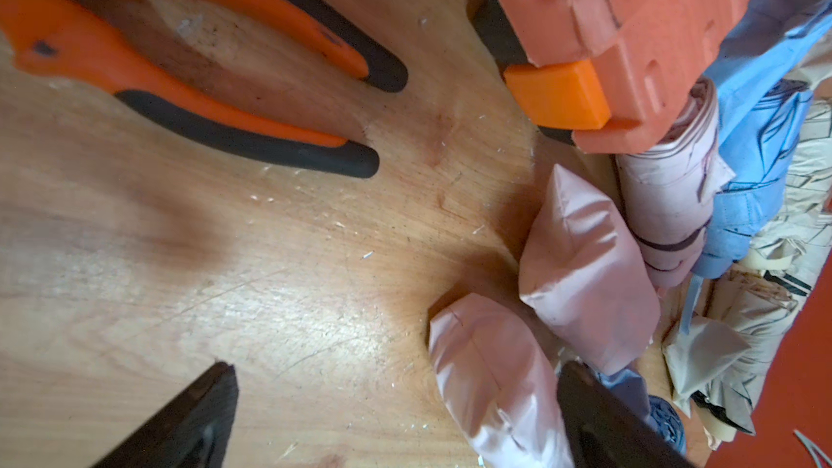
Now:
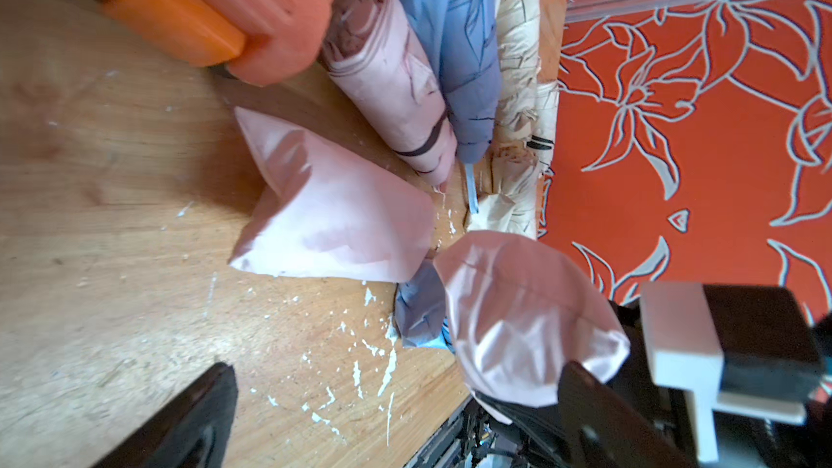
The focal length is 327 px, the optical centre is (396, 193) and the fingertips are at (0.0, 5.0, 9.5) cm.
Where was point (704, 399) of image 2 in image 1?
out of view
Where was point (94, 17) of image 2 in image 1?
[489, 77]
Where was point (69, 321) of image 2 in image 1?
[397, 283]
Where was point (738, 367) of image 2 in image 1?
out of view
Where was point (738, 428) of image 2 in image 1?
out of view
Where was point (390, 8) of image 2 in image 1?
[712, 105]
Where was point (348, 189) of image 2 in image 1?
[621, 266]
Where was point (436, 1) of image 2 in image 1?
[739, 101]
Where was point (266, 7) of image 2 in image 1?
[649, 98]
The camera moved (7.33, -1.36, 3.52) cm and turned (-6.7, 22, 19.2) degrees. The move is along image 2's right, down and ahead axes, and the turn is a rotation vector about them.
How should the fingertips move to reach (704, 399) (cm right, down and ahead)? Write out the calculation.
Match in image 1: out of view, so can't triangulate
Depth by eye ≈ 13.2 cm
Right of the camera ≈ 12.5 cm
Down from the camera ≈ 7.8 cm
From the fingertips = (right, down, depth) - fingertips = (12.5, 7.8, 13.2) - (0.0, 5.0, 9.5) = (12.5, 2.8, 3.7) cm
Between the fingers? no
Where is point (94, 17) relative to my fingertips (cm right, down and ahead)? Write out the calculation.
Match in image 1: (489, 77)
Lens distortion: small
Corrected for the turn = (489, 77) rotated by (6.7, -22, -19.2) degrees = (313, 30)
Shift in x = 313 - 94 = 219 px
Pixels from centre = 313 - 396 = -83 px
Depth = (focal length * move right - pixels from centre * move ahead) / shift = (327 * 7.33 - (-83) * 3.52) / 219 = (2396.91 - (-292.16)) / 219 = 2689.07 / 219 = 12.3 cm
Right of the camera ≈ -11.4 cm
Down from the camera ≈ -6.2 cm
From the fingertips = (right, down, depth) - fingertips = (-11.4, -6.2, 12.3) - (0.0, 5.0, 9.5) = (-11.4, -11.2, 2.8) cm
Between the fingers? no
